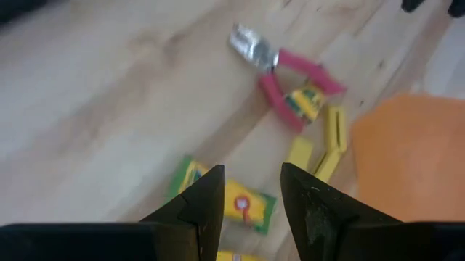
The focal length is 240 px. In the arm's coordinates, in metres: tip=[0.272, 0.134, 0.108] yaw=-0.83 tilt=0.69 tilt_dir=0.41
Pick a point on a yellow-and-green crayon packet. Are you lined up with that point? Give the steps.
Yellow-and-green crayon packet: pixel (191, 170)
Spot straight below the gripper: (212, 190)
Offset right in the image: about -0.022 m
Offset up in the image: about 0.016 m
Image right, in the arm's axes = (cos(yaw), sin(yaw)) = (cos(-0.83), sin(-0.83)) = (0.675, -0.738)
Image up, in the arm's axes = (-sin(yaw), cos(yaw)) = (0.738, 0.675)
Move = offset right * image right + offset up * image up = -0.022 * (0.675, -0.738) + 0.016 * (0.738, 0.675) = (-0.003, 0.027) m
Goal = tip + move = (0.272, 0.134) + (-0.003, 0.027) = (0.269, 0.161) m
Length of the move = sqrt((-0.003)^2 + 0.027^2) = 0.027 m
Lined up (within 0.02 m)? 0.027 >= 0.02, so no
